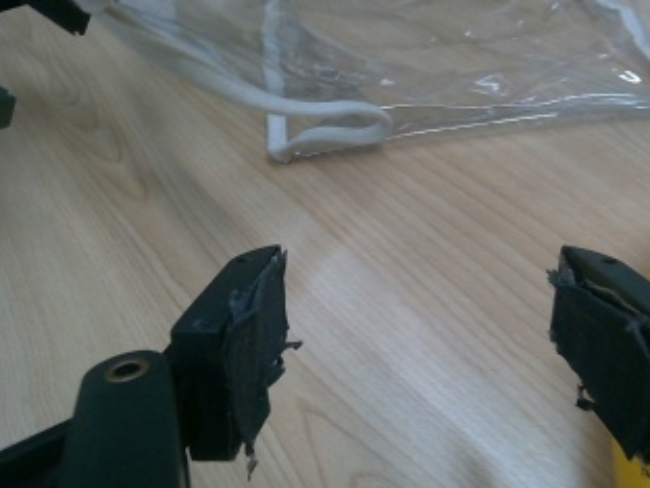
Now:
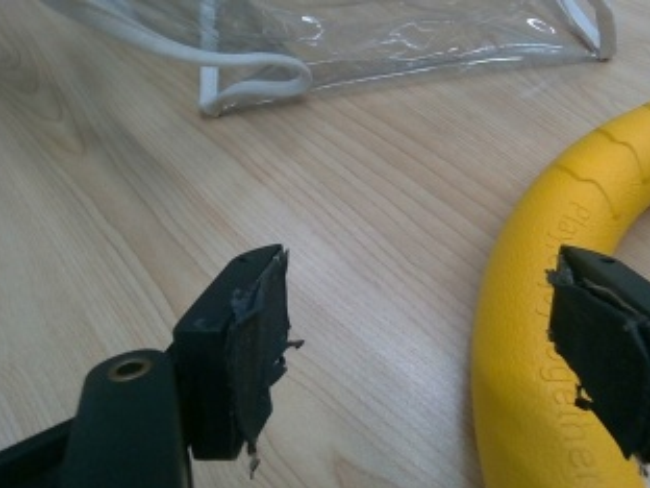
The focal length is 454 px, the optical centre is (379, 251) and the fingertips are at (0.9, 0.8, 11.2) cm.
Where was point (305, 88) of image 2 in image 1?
[382, 136]
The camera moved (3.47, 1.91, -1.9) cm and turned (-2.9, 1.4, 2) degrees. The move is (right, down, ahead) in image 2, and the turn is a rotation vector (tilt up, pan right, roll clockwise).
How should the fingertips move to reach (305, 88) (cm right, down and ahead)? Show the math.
Match in image 1: (382, 136)
Lens distortion: small
Corrected for the turn = (382, 136) rotated by (2.9, -1.4, -2) degrees = (366, 111)
Disparity in x = 366 - 305 = 61 px
Pixels from centre = 366 - 379 = -13 px
Depth = (focal length · move right - pixels from centre · move ahead) / disparity = (454 · 3.47 - (-13) · (-1.9)) / 61 = (1575.38 - 24.7) / 61 = 1550.68 / 61 = 25.4 cm
Right of the camera = (x - centre x) · depth / focal length = (305 - 379) · 25.4 / 454 = -4.1 cm
Down from the camera = (y - centre y) · depth / focal length = (88 - 251) · 25.4 / 454 = -9.1 cm
Offset = (right, down, depth) - fingertips = (-4.1, -9.1, 25.4) - (0.9, 0.8, 11.2) = (-5.0, -9.9, 14.2) cm
If I closed now, would that point be between the fingertips? no
